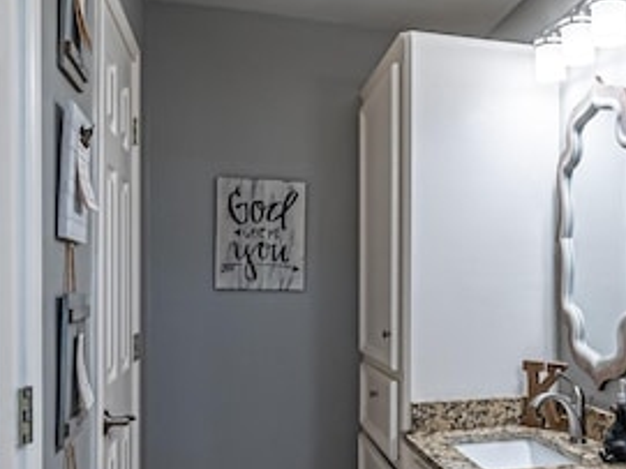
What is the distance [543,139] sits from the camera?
259 cm

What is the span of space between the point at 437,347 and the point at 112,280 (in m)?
1.00

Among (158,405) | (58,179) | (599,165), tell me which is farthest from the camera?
(158,405)

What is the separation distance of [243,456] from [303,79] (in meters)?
1.63

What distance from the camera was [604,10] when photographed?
210 centimetres

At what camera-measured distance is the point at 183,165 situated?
340cm

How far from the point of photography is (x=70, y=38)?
1750 mm

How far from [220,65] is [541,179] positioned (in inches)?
60.0

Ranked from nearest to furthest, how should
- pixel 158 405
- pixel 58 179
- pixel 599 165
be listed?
pixel 58 179 → pixel 599 165 → pixel 158 405

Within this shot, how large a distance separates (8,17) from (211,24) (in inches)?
84.8

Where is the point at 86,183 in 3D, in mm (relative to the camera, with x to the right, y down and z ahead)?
(-470, -108, 1829)

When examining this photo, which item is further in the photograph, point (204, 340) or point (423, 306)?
point (204, 340)

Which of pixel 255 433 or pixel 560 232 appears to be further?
pixel 255 433

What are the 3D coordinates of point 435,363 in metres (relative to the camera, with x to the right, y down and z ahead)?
(0.41, 0.43, 2.52)

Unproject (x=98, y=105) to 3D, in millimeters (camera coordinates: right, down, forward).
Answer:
(-527, -330, 2164)

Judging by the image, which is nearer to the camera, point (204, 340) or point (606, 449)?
point (606, 449)

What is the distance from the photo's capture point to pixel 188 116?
3.41m

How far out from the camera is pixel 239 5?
3.40 meters

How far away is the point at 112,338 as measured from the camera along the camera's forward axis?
2.43 m

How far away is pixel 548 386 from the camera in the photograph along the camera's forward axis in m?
2.42

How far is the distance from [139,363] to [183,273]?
44 cm

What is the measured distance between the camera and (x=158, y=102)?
11.2ft

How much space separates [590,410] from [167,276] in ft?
6.04
